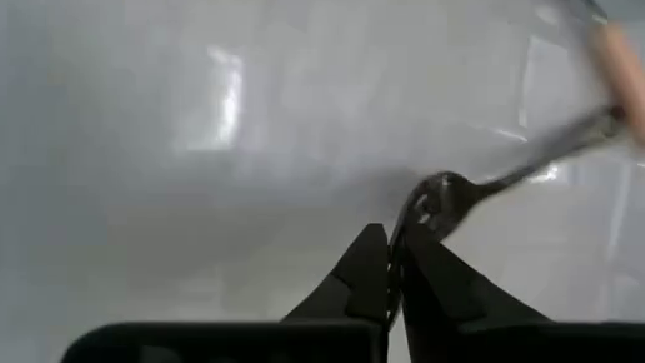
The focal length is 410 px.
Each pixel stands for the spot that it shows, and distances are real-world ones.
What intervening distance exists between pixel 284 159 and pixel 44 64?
0.203 feet

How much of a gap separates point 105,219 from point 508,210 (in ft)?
0.497

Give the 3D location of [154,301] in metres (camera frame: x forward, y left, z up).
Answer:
(0.113, 0.045, -0.032)

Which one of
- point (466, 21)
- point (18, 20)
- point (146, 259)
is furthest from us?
point (466, 21)

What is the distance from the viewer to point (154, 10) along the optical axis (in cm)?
10.1

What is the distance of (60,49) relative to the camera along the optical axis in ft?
0.308

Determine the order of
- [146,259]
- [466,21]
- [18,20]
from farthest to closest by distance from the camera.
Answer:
[466,21], [146,259], [18,20]

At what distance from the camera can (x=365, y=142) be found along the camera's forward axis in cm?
13.4

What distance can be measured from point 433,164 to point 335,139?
43mm

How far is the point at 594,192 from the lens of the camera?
200 millimetres

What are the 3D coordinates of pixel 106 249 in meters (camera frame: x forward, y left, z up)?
(0.106, 0.054, -0.017)

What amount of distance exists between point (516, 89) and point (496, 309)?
12.9 centimetres

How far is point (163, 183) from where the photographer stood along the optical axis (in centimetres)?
10.9

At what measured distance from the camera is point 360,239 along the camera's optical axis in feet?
0.305

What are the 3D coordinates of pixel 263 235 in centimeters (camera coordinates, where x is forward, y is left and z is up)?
(12.3, 1.8, -1.6)

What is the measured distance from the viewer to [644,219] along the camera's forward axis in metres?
0.229

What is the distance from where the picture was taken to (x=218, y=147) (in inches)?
4.45

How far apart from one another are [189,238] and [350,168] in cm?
5.4

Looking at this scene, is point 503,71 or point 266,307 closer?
point 266,307

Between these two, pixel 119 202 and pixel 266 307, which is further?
pixel 266 307

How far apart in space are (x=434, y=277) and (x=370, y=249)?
0.017 m

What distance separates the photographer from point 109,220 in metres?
0.104
